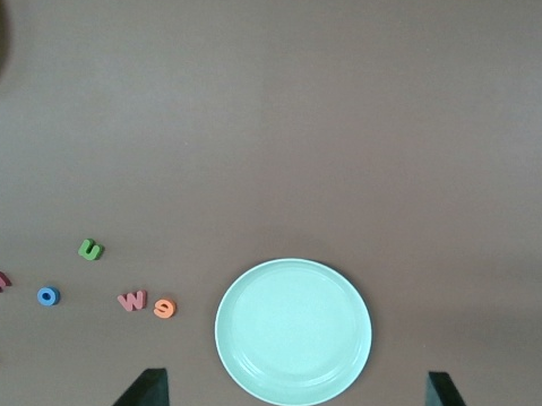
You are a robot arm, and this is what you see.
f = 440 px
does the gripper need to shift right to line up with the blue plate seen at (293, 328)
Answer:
No
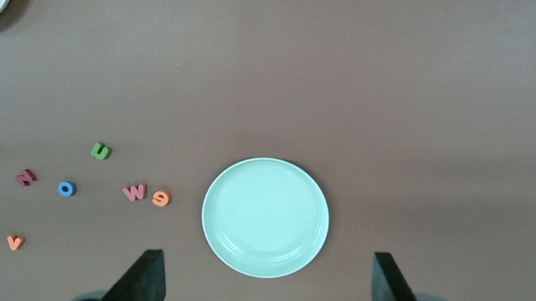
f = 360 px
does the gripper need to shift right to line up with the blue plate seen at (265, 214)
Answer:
No
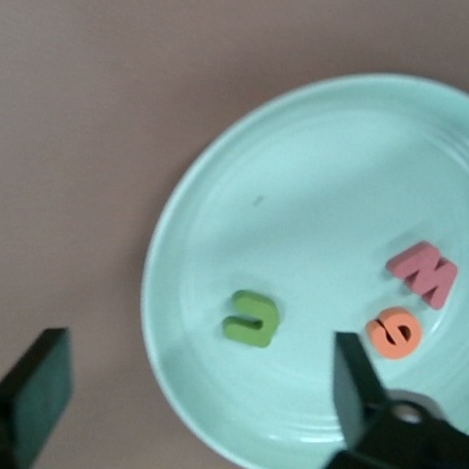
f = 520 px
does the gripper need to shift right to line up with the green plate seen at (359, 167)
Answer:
Yes
